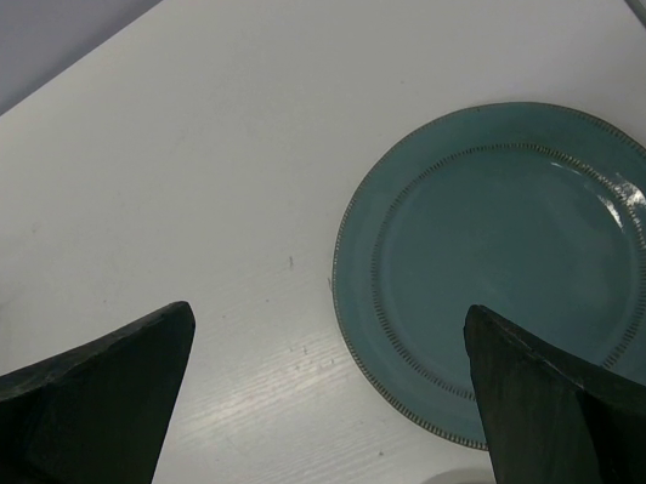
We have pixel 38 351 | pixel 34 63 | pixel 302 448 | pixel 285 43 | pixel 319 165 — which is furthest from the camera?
pixel 34 63

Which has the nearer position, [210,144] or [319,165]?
[319,165]

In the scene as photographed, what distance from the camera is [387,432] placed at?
1.040 ft

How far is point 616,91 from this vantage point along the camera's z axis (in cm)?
30.5

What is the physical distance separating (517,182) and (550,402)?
0.821ft

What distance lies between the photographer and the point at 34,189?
480 millimetres

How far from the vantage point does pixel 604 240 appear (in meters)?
0.284

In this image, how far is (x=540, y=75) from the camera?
1.065ft

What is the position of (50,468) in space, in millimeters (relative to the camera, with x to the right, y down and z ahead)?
(-46, 38, 80)

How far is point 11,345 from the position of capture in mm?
453

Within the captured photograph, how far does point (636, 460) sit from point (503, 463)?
5.7cm

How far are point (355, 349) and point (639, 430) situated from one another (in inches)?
10.47

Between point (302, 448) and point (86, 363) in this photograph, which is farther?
point (302, 448)

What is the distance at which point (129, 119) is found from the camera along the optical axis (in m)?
0.452

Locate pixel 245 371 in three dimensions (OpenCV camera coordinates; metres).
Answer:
(-0.058, 0.099, 0.363)

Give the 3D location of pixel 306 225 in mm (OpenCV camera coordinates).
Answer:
(-12, -13, 367)

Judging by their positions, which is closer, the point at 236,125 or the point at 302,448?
the point at 302,448

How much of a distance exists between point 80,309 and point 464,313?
33.3 cm

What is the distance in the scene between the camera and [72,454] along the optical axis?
0.086m

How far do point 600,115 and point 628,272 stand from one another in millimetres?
106

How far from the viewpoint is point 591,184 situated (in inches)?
11.47

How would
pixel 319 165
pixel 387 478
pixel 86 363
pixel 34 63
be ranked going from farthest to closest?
1. pixel 34 63
2. pixel 319 165
3. pixel 387 478
4. pixel 86 363

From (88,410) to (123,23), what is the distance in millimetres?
481
